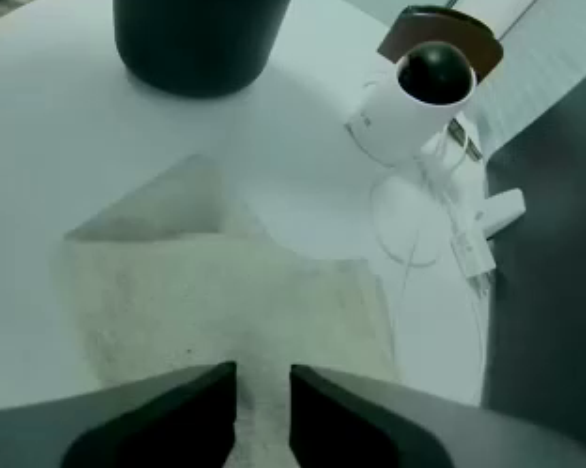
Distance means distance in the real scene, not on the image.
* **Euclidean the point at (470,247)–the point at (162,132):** 279 mm
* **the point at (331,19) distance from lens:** 381 mm
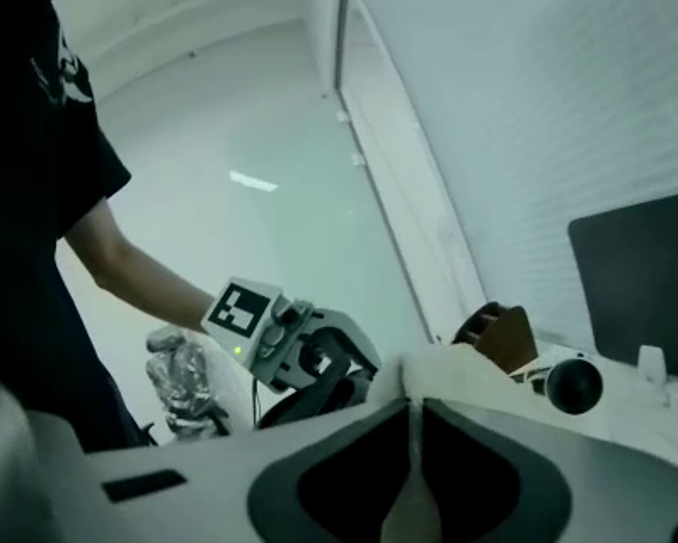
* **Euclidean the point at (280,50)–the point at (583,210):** 2477 mm
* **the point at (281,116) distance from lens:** 1758 mm
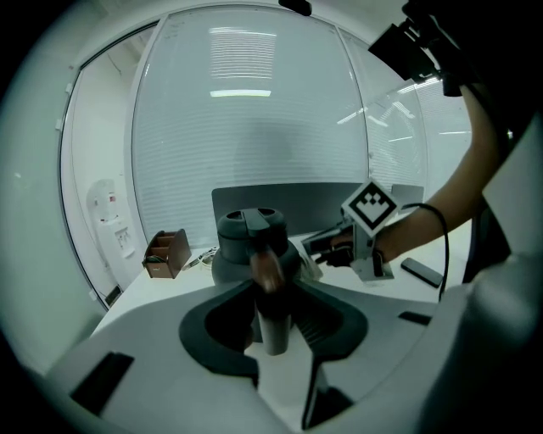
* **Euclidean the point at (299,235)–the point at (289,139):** 454 mm
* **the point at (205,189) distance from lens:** 503 mm
